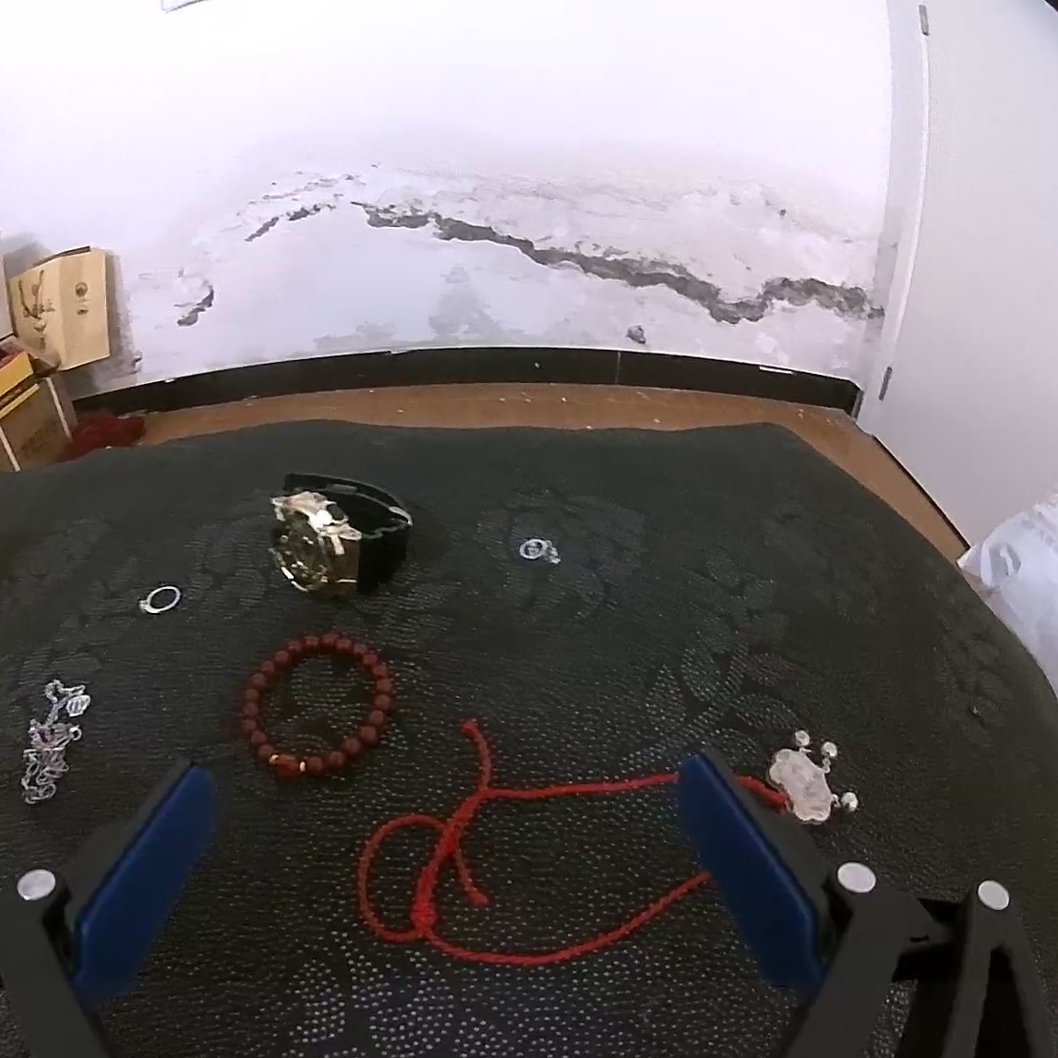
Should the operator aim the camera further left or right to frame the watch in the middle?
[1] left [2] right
1

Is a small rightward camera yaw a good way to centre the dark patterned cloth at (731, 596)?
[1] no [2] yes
2

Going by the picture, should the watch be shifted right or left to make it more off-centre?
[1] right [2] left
2

